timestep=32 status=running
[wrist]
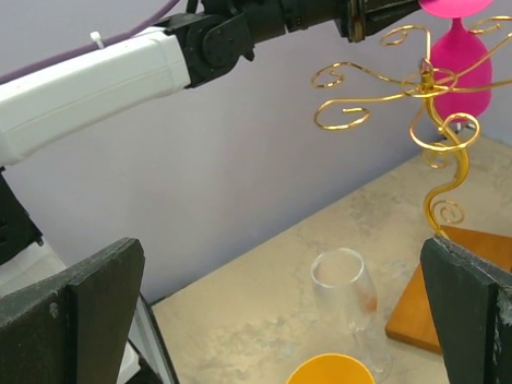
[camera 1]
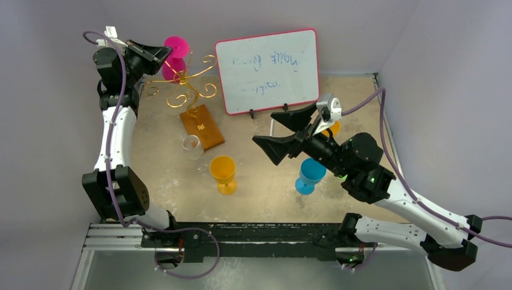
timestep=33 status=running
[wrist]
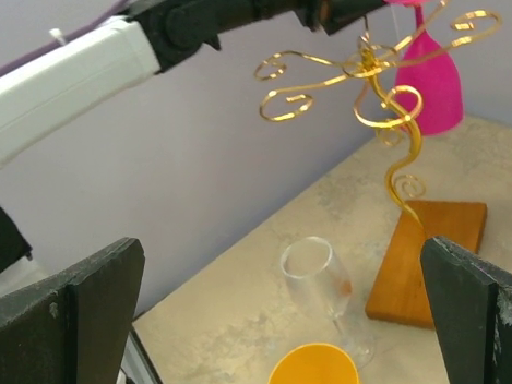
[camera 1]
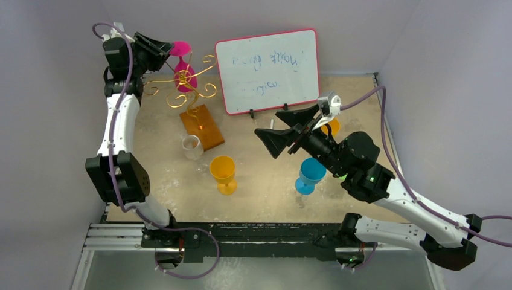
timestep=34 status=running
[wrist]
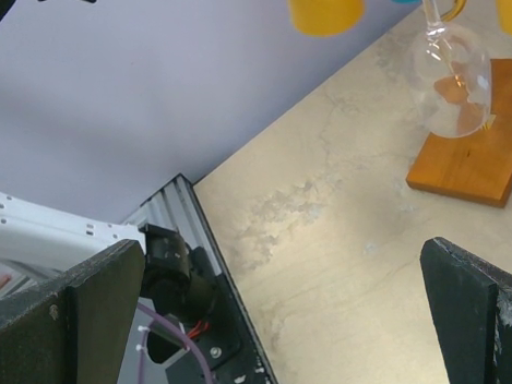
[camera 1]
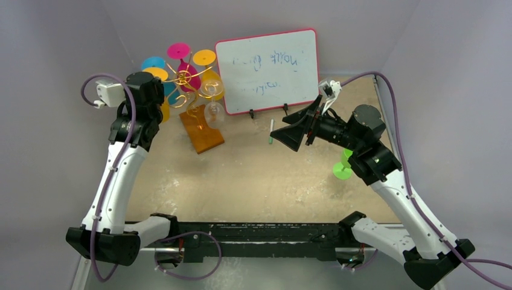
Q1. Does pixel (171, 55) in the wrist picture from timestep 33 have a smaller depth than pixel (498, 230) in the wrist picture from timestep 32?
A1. yes

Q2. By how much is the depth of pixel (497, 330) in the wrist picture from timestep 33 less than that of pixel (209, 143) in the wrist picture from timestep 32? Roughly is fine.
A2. 69 cm

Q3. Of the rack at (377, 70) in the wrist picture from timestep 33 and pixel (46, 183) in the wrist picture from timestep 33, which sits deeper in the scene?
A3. pixel (46, 183) in the wrist picture from timestep 33

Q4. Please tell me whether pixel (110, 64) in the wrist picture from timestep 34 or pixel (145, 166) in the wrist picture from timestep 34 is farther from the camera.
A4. pixel (145, 166) in the wrist picture from timestep 34

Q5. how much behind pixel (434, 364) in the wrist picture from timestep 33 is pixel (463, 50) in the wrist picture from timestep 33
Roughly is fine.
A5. 27 cm

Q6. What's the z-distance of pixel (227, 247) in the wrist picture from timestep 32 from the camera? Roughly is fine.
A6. 88 cm

